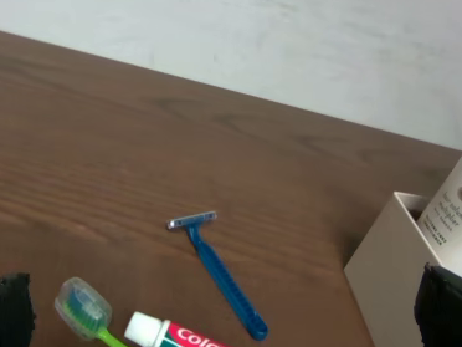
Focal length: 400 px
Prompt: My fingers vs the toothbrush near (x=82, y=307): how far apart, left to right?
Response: 81 millimeters left

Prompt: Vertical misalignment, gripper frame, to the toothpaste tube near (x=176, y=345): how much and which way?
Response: 142 millimeters down

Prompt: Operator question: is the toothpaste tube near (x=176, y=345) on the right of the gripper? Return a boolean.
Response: False

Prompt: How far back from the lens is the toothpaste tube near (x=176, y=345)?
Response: 243 millimeters

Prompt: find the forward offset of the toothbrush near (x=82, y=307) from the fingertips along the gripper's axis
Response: 107 millimeters

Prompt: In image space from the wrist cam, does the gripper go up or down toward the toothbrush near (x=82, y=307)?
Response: Down

